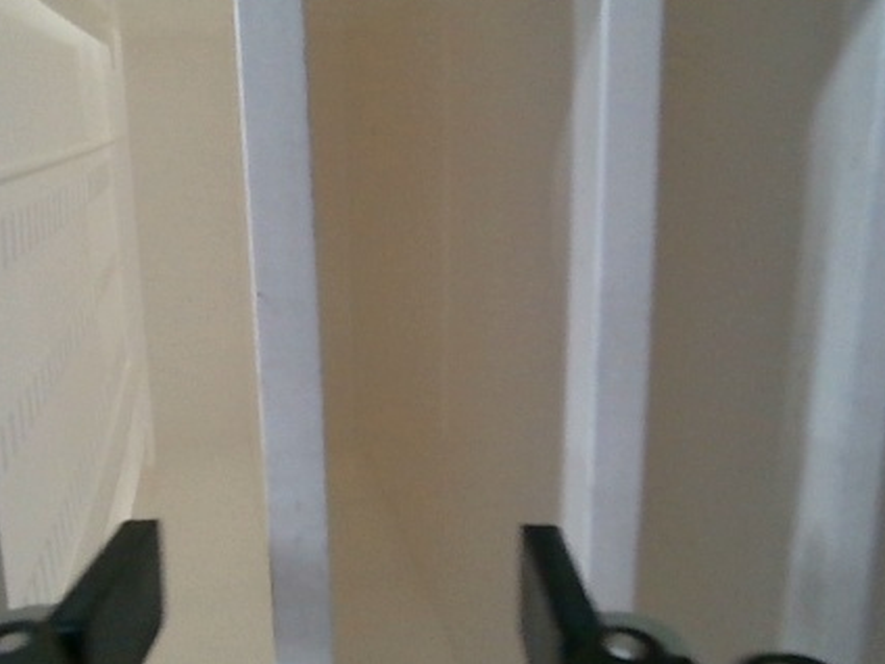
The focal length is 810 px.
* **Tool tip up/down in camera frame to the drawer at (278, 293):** up
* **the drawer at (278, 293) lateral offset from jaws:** 0.009 metres to the left
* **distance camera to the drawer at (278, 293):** 0.141 metres
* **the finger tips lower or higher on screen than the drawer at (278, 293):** lower
